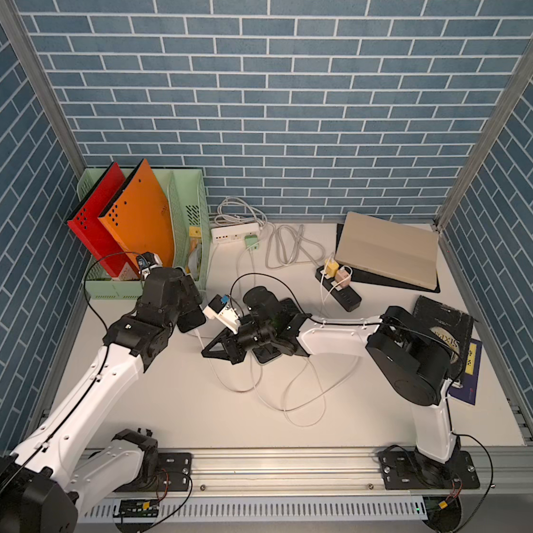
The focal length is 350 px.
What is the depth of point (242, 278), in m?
0.835
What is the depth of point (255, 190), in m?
1.172
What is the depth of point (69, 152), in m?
1.024
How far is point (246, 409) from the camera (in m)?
0.832
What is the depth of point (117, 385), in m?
0.497
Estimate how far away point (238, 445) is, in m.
0.789
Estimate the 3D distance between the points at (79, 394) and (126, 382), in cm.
6.7
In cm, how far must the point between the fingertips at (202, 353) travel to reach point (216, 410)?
14.0
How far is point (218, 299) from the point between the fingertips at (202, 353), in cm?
14.2
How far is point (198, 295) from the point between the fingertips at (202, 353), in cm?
16.3
